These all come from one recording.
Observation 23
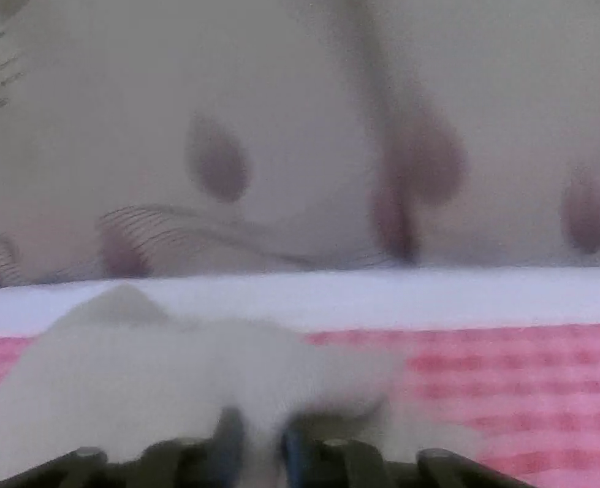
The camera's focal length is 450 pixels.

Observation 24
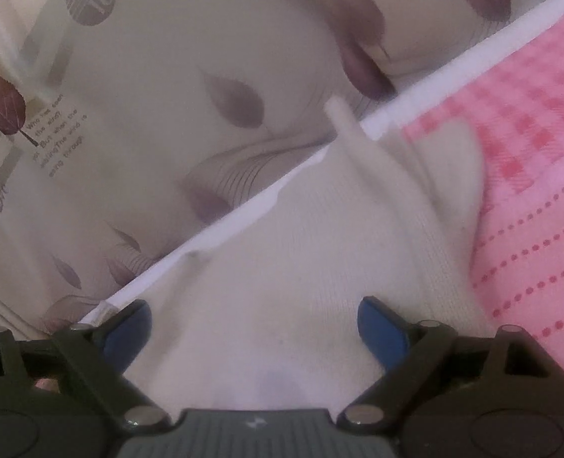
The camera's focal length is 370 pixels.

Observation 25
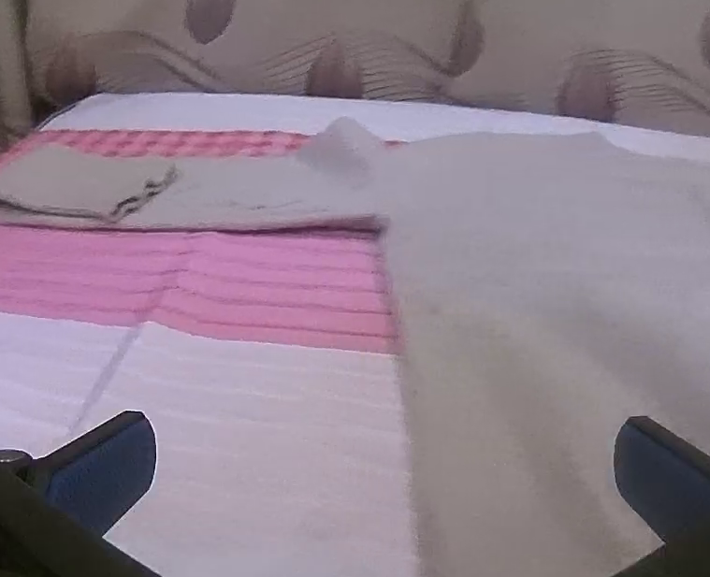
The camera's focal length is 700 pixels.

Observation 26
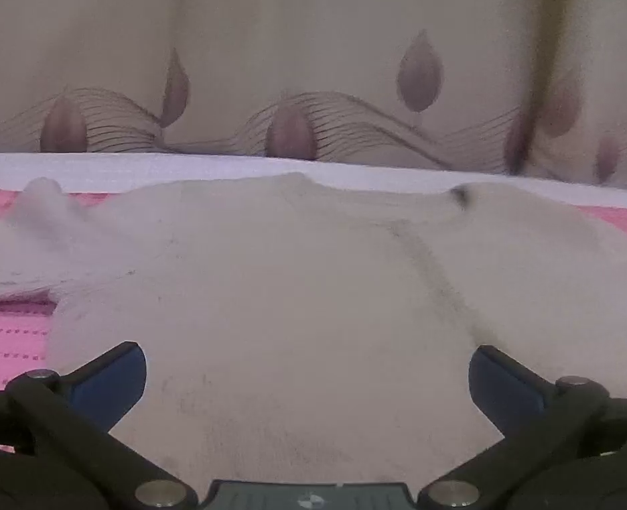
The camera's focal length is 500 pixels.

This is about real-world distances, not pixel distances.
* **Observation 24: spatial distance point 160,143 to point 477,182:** 0.406 m
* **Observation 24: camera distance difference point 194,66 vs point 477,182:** 0.230 m
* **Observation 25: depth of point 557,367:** 0.322 m
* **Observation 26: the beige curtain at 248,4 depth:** 0.440 m
